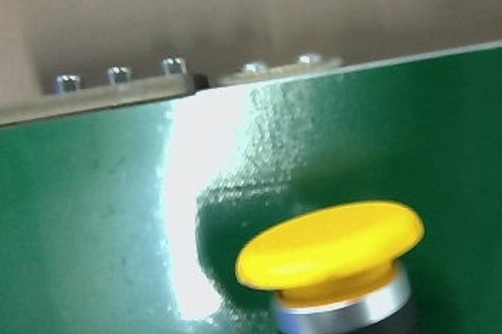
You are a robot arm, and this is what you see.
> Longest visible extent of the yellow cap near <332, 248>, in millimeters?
about 42 mm
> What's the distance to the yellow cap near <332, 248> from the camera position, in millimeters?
about 141 mm
